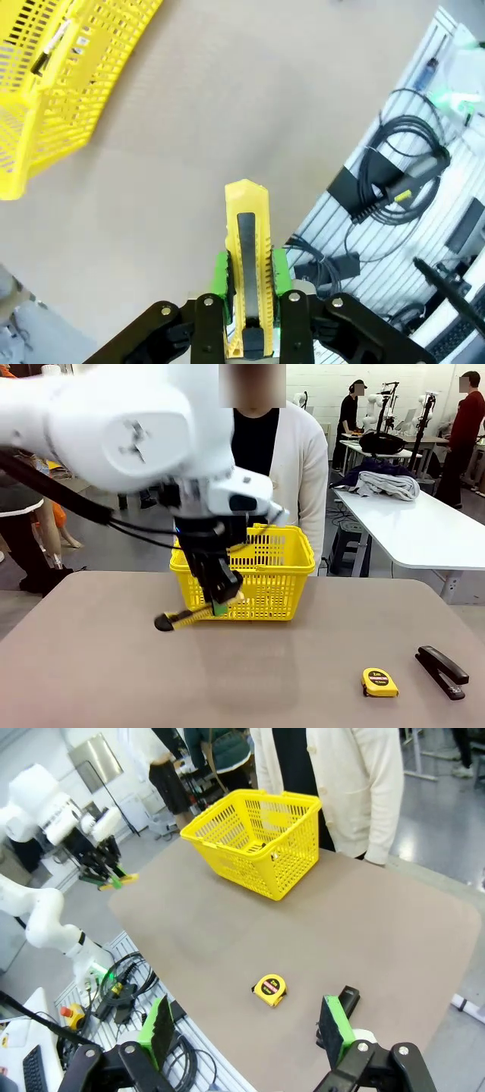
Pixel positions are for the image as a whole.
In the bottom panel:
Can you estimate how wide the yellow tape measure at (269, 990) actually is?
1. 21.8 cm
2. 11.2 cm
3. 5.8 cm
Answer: 3
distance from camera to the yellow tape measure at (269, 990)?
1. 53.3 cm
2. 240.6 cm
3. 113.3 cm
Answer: 1
